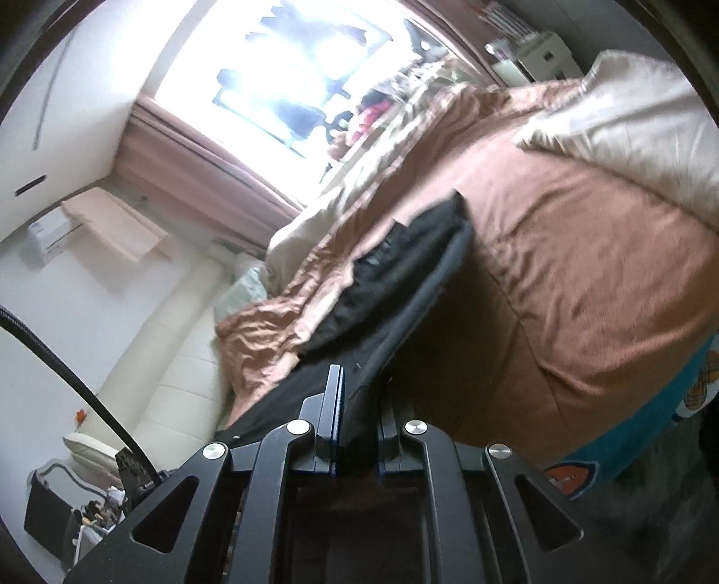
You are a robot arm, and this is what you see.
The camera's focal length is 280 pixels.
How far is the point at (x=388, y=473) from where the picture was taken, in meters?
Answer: About 0.063 meters from the camera.
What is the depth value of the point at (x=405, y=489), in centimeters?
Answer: Roughly 6.4 centimeters.
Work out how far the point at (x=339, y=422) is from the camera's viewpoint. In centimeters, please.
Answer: The depth is 8.0 centimeters.
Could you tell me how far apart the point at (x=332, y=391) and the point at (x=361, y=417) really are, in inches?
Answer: The distance is about 0.5 inches.
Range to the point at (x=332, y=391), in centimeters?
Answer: Its depth is about 9.3 centimeters.
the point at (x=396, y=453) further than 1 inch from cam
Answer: yes
